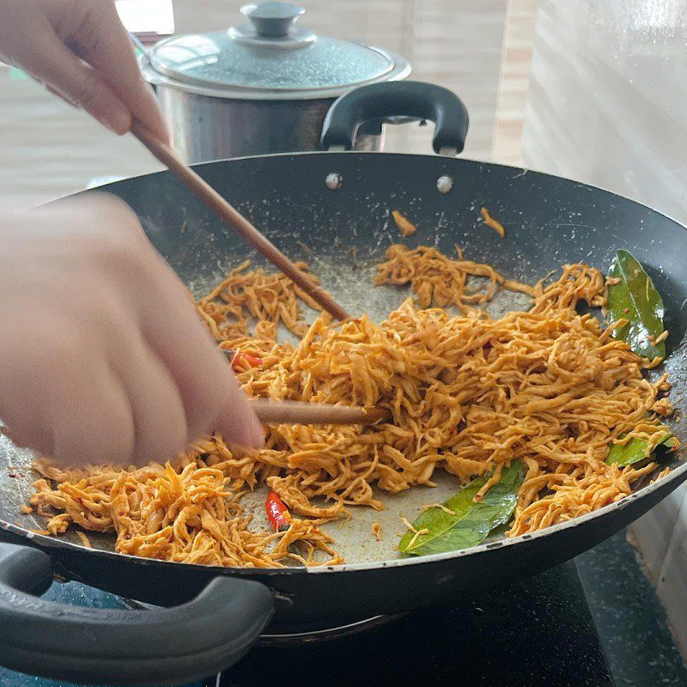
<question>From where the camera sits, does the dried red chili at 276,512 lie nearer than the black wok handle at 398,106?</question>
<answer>Yes</answer>
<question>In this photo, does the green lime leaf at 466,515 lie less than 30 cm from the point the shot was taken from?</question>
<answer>No</answer>
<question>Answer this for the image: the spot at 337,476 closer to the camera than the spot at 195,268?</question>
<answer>Yes</answer>
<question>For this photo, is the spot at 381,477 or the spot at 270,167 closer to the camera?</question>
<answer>The spot at 381,477, by the look of it.</answer>
